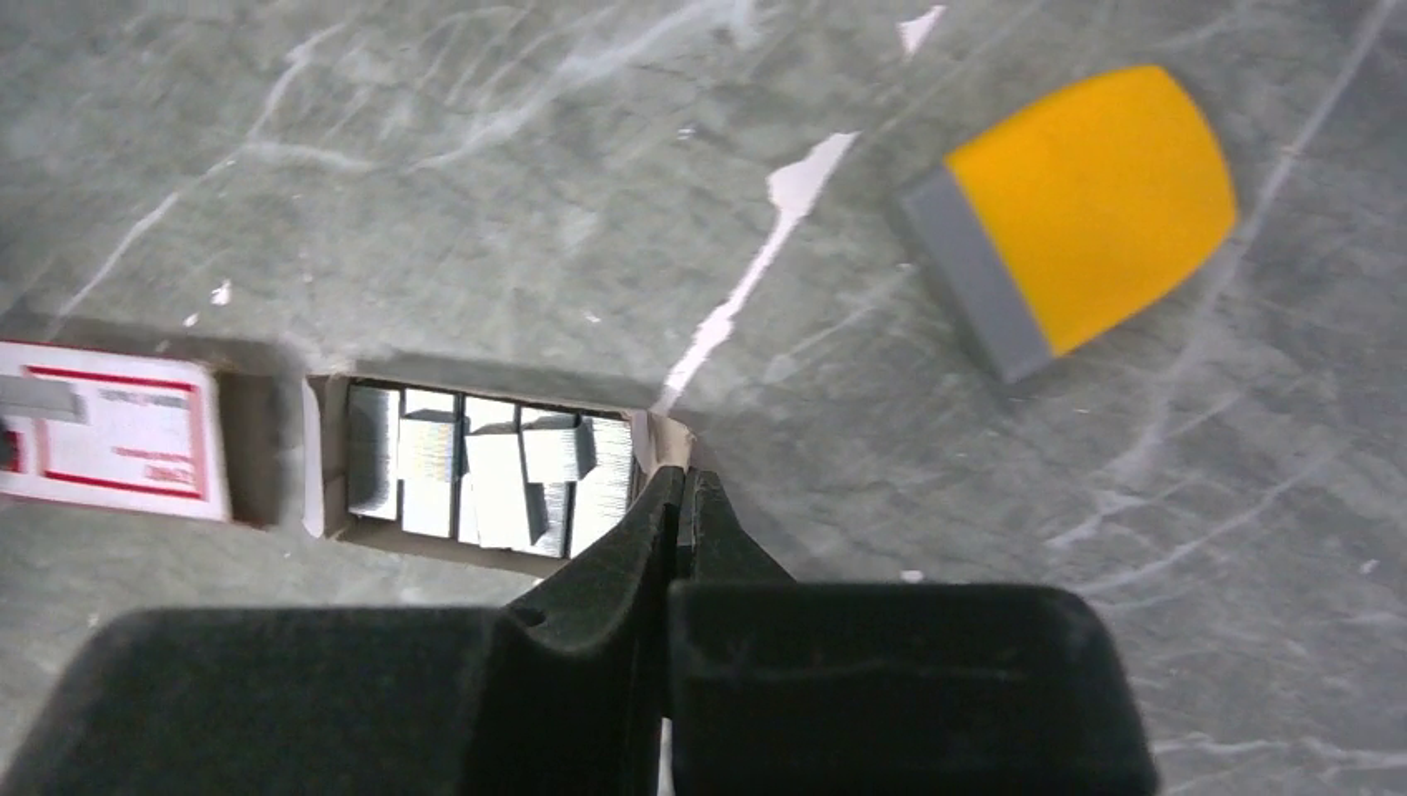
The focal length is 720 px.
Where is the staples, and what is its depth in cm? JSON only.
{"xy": [483, 466], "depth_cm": 16.6}
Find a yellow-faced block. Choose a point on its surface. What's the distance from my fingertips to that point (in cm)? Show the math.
Where the fingertips would meet: pixel (688, 485), depth ≈ 14.9 cm
Yellow-faced block: pixel (1080, 218), depth ≈ 12.7 cm
Ahead = object depth - fingertip depth = 12.7 - 14.9 = -2.2 cm
Right of the fingertips ≈ 7.1 cm
Down from the fingertips ≈ -5.0 cm
Total distance = √(ahead² + right² + down²) = √((-2.2)² + 7.1² + (-5.0)²) = 9.0 cm
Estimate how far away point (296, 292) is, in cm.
16.5
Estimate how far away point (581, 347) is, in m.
0.16
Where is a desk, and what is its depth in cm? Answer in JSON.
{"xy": [415, 166], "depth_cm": 15.8}
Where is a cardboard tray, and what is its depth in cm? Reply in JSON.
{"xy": [327, 466], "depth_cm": 16.8}
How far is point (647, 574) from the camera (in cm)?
8.9
